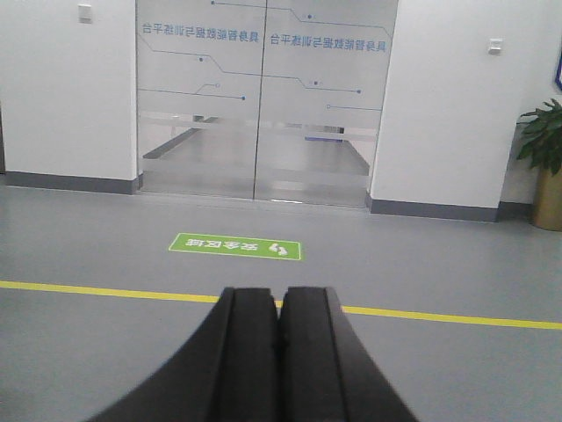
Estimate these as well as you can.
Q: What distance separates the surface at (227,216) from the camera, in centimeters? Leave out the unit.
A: 304.7
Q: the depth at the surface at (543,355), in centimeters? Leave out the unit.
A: 168.8
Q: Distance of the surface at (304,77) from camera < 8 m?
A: yes
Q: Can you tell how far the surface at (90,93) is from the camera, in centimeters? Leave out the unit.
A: 321.3
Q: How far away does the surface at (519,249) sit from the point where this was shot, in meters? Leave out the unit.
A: 2.803
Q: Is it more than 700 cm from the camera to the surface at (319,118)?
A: no
